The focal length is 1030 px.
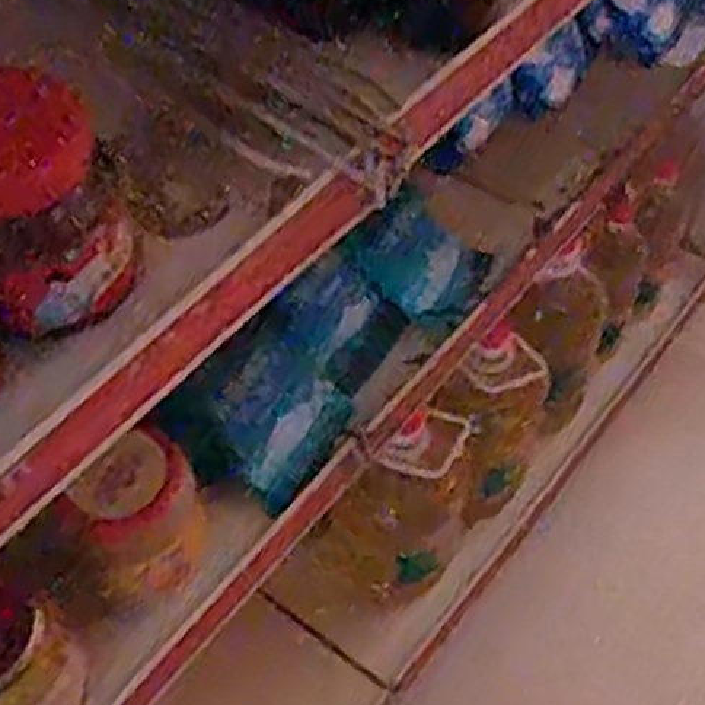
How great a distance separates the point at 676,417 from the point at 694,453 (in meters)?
0.061

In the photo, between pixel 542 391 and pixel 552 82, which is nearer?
pixel 552 82

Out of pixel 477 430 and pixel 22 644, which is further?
pixel 477 430

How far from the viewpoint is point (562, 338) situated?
1223mm

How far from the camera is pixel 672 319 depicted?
1.581 metres

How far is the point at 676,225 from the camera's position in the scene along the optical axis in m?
1.447

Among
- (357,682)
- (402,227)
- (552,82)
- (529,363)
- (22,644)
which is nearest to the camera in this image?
(22,644)

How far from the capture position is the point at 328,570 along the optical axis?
51.87 inches

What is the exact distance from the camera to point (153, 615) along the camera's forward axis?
2.388 feet

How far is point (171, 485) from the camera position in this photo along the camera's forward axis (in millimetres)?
719

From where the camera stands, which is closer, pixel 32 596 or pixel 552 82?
pixel 32 596

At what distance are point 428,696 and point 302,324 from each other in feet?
2.152

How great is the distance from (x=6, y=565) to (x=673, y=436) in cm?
115.2

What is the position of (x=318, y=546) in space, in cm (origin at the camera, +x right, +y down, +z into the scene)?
(-4.3, 24.7, 131.4)

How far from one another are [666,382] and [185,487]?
1.037m

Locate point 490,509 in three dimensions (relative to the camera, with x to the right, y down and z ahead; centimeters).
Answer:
(17.4, 19.8, 130.1)

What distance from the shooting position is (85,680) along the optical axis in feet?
2.271

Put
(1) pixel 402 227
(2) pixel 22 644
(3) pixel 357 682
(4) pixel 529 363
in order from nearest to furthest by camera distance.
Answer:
1. (2) pixel 22 644
2. (1) pixel 402 227
3. (4) pixel 529 363
4. (3) pixel 357 682

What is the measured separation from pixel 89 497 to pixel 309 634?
0.697 metres

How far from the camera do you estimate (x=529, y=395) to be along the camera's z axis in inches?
48.64

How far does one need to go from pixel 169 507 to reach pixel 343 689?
27.64 inches

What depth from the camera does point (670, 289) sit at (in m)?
1.531

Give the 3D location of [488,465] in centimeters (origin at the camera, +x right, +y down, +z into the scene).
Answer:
(16.9, 14.0, 127.4)
